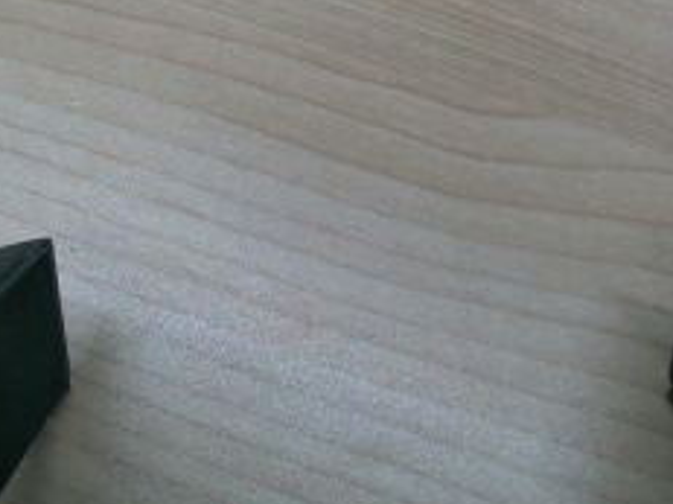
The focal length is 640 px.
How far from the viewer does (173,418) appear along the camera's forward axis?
98mm

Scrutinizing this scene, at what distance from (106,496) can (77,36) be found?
0.088m

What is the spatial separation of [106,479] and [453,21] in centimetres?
10.6

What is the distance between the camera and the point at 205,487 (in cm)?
9.5

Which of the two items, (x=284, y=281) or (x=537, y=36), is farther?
(x=537, y=36)

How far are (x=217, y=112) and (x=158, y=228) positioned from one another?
2.6 centimetres

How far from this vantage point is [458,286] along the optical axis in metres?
0.107

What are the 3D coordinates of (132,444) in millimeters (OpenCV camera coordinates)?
(-31, 29, 97)

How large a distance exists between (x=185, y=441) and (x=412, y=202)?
0.055 meters

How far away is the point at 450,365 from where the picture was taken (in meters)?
0.102

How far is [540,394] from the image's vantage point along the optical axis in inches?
3.99

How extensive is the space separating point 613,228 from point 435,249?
32mm

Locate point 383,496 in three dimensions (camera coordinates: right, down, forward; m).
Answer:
(0.007, 0.036, 0.095)

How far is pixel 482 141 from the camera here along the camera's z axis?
0.118 metres

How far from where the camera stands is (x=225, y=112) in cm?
11.9

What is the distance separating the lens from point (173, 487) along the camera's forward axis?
0.311 ft

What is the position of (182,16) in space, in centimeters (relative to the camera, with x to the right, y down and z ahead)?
(-3.2, -4.9, 12.8)

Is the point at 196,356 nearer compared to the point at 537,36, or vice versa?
the point at 196,356

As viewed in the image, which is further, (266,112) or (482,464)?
(266,112)

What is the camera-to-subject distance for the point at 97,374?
10.0cm

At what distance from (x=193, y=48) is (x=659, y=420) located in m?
0.106
